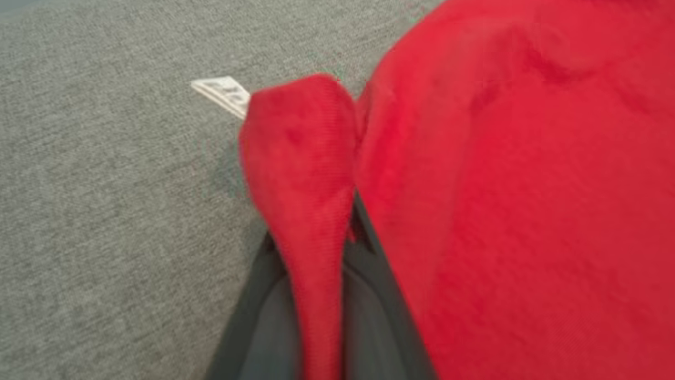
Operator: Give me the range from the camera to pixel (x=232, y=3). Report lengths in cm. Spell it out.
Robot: seventeen centimetres
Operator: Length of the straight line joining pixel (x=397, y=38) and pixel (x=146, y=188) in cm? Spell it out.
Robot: ten centimetres
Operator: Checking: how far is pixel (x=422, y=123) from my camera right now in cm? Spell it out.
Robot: thirteen centimetres
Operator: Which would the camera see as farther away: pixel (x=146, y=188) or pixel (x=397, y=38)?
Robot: pixel (x=397, y=38)
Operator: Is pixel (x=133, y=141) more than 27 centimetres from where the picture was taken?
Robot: nope
